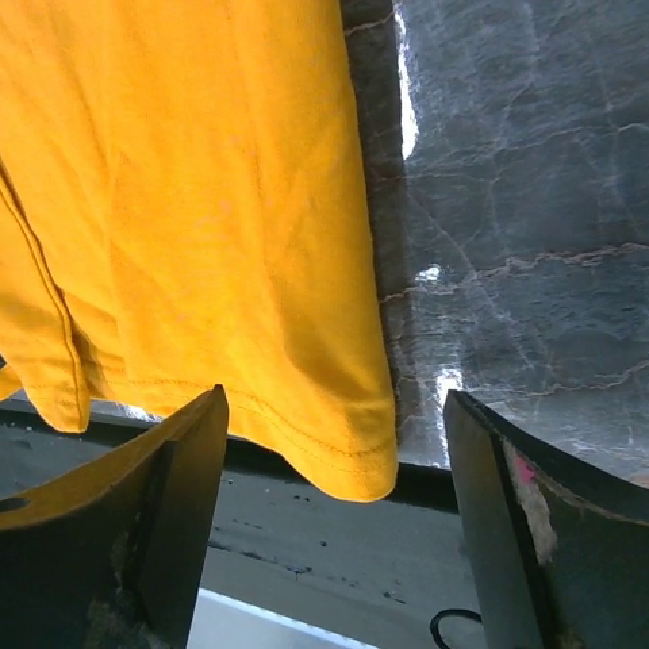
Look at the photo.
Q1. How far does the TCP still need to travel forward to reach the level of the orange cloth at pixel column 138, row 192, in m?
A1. I'd say 0.056 meters.

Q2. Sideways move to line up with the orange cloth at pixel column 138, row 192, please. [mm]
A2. 61 millimeters left, roughly.

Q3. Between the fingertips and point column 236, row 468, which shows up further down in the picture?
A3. In the picture, point column 236, row 468 appears further down.

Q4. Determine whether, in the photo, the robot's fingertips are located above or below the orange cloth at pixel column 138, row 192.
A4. In the photo, the robot's fingertips are below the orange cloth at pixel column 138, row 192.

